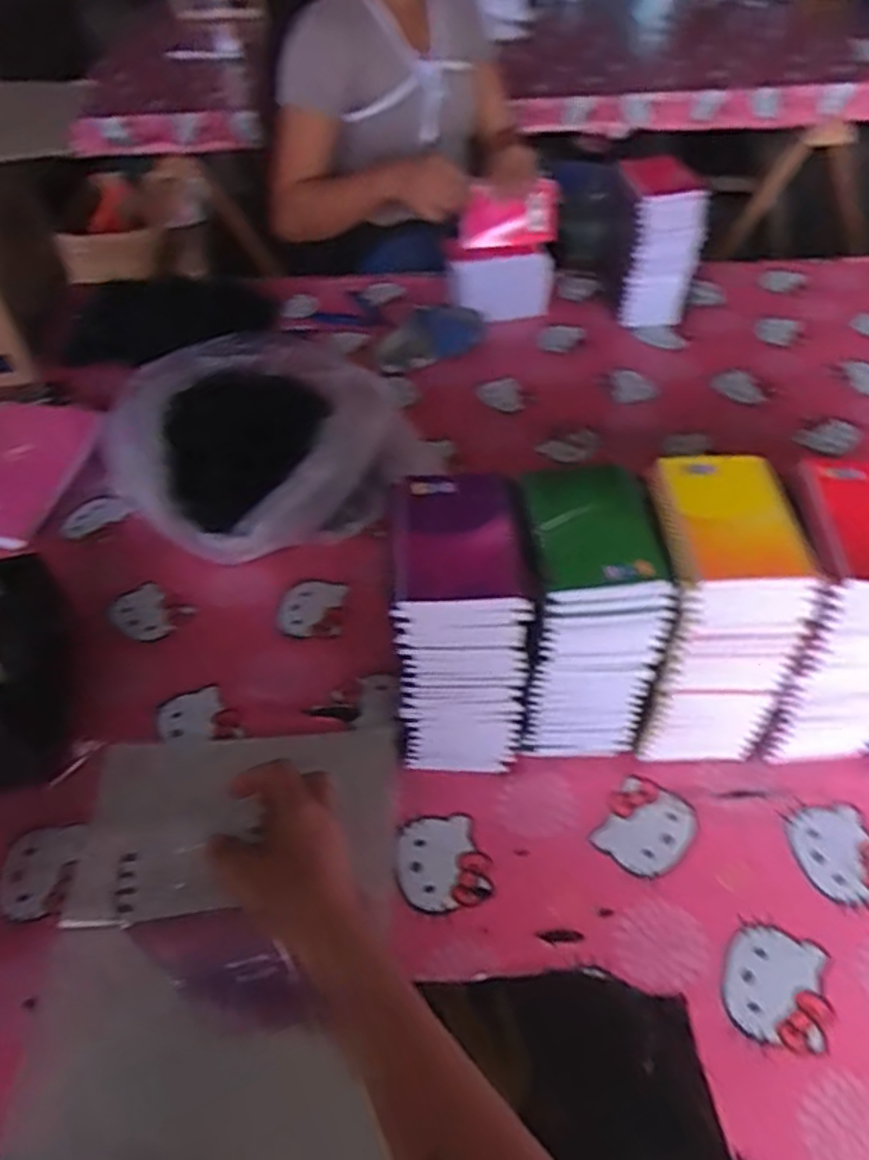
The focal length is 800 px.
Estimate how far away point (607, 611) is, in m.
0.599
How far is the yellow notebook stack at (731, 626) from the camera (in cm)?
64.9
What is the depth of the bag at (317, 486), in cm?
93.0
